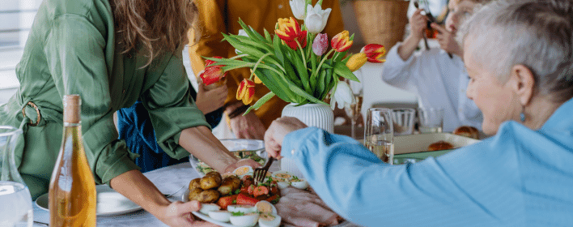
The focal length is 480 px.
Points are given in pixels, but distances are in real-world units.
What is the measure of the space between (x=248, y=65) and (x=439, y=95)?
75.0 inches

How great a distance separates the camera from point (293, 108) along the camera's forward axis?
3.87 ft

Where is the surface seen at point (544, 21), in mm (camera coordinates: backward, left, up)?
(-613, -325, 116)

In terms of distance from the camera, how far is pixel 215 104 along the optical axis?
5.74 feet

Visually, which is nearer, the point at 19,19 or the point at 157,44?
the point at 157,44

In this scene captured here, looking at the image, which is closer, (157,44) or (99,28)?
(99,28)

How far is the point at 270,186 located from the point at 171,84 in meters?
0.47

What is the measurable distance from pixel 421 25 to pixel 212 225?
2046 mm

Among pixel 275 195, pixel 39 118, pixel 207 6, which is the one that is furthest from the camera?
pixel 207 6

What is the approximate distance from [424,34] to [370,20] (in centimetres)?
42

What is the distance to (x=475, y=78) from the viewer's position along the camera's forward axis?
71cm

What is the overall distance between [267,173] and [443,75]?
199 centimetres

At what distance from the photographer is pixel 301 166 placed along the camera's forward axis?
2.38ft

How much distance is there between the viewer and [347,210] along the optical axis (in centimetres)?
66

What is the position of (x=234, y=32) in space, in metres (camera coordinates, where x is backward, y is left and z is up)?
(-2.14, 0.23, 0.36)

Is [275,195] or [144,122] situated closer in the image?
[275,195]

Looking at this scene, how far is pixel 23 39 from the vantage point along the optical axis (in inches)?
122

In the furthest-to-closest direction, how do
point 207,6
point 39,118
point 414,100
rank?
point 414,100 > point 207,6 > point 39,118

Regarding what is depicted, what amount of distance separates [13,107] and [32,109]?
5.4 inches

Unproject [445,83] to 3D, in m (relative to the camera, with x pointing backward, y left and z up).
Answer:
(-2.79, -0.91, 0.17)

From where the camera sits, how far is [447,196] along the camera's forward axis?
0.60m

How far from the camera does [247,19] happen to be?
212 cm

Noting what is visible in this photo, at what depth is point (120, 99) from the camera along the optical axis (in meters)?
1.19
